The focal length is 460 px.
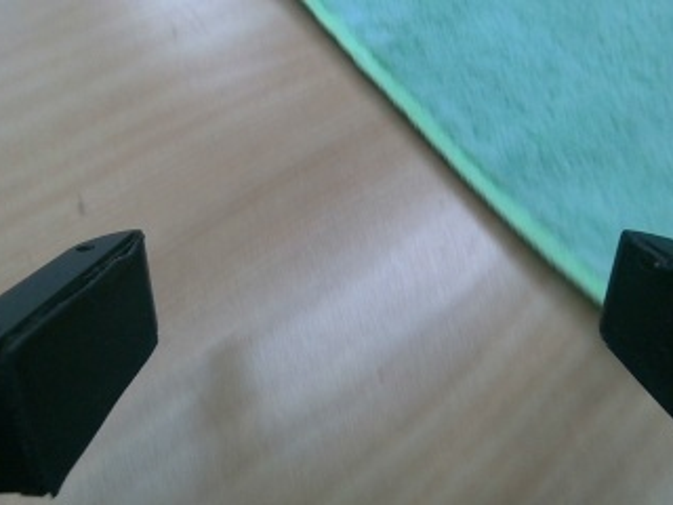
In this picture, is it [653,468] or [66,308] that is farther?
[653,468]

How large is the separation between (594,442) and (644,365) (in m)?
0.04

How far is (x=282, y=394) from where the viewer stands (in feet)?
0.39

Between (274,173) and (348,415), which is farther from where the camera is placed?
(274,173)

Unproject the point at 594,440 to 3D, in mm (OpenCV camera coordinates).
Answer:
(63, 46, 109)

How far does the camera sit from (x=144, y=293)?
3.28 inches

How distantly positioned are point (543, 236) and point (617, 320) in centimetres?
5.4

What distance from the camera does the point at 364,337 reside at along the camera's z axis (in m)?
0.12

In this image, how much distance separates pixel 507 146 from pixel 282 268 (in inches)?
3.25

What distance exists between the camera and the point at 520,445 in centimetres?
10.9

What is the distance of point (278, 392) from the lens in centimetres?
11.8

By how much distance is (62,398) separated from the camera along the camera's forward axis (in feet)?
0.21

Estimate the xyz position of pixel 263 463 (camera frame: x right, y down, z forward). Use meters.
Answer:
(-0.018, 0.051, 0.111)

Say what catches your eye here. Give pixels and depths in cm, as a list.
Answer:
- cloth (617,116): 15.0 cm

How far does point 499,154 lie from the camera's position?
5.73 inches

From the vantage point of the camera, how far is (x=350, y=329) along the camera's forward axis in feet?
0.41

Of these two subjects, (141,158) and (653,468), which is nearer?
(653,468)

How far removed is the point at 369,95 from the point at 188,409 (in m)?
0.11
